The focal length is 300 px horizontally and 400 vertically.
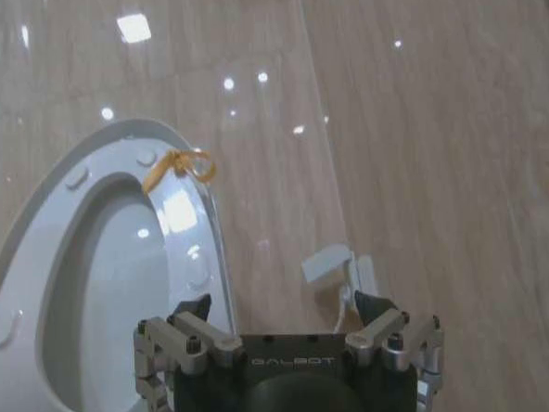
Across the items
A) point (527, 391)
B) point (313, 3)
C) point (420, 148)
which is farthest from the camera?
point (313, 3)

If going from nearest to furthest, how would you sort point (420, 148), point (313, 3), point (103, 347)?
point (420, 148) < point (103, 347) < point (313, 3)

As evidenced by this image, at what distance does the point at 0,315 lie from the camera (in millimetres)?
447

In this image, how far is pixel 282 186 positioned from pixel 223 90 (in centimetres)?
27.2

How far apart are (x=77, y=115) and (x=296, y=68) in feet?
2.06

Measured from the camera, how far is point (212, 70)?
0.88 metres

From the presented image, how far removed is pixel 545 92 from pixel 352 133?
41.9 centimetres

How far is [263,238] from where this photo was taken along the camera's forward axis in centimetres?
80.4

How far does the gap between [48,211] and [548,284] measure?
0.68 meters

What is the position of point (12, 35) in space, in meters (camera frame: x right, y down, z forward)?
(-0.762, -0.371, 0.865)

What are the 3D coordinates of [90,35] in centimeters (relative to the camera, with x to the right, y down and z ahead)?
(-54.1, -37.5, 87.5)

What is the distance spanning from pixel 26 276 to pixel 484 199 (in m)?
0.64

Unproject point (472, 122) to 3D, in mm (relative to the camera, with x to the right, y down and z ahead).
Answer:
(193, -61, 294)

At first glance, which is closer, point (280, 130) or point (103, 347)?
point (103, 347)

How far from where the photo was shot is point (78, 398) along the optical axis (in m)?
0.46

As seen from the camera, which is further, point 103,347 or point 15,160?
point 15,160

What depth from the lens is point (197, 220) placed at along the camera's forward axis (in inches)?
18.54

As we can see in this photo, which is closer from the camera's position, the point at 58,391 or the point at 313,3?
the point at 58,391

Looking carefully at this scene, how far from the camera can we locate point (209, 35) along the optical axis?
890 mm

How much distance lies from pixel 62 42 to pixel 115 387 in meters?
0.79

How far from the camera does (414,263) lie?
448 millimetres

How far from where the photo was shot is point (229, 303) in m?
0.42

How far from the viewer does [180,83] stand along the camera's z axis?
86.6 centimetres
